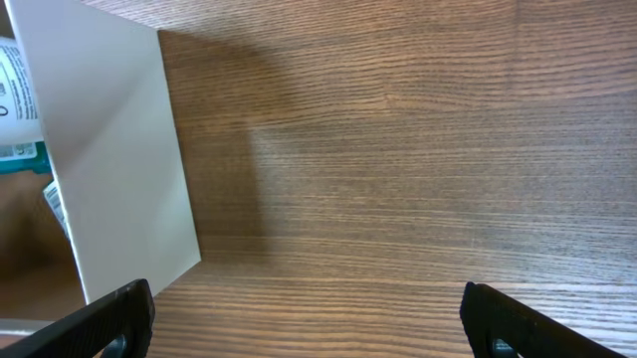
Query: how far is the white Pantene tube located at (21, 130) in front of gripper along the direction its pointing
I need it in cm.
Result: 8.4 cm
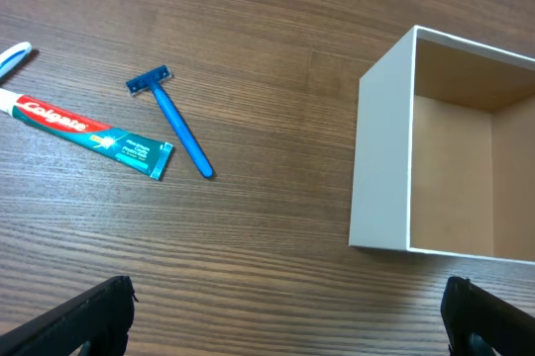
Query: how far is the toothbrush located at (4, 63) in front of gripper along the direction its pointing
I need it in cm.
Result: 21.4 cm
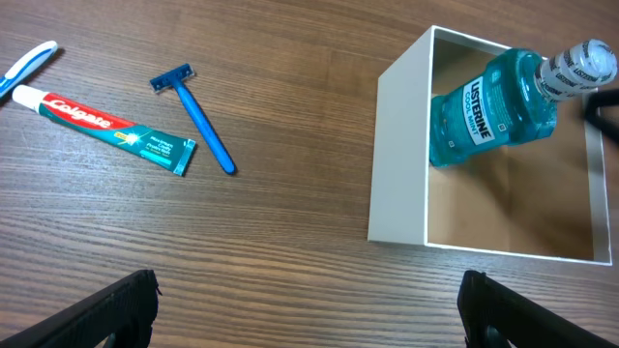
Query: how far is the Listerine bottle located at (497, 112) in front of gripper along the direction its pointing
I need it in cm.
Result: 17.6 cm
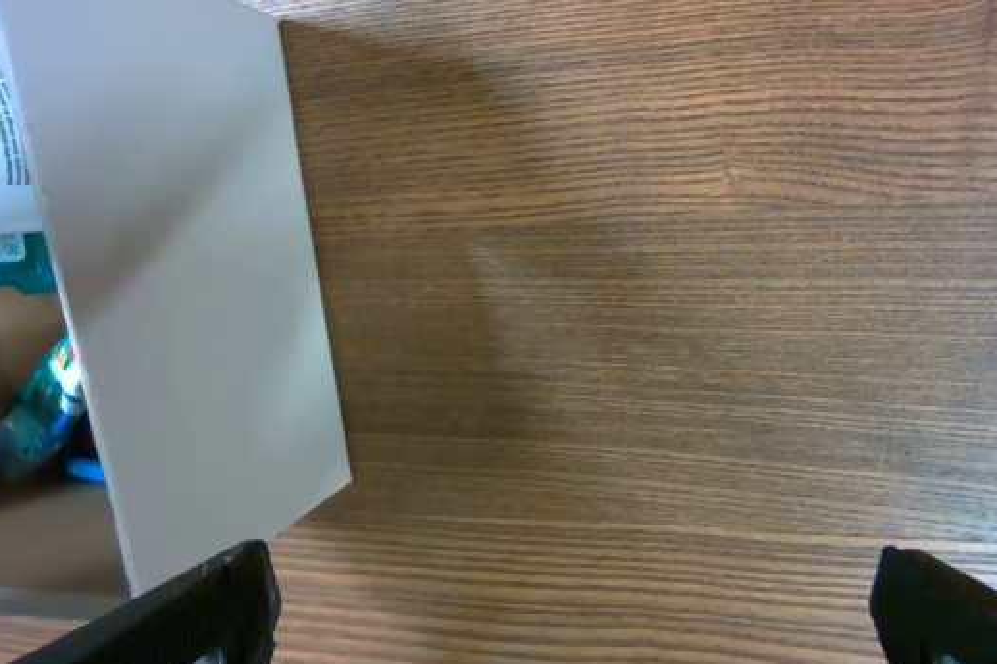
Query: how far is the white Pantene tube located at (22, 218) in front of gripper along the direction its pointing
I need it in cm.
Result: 8.9 cm
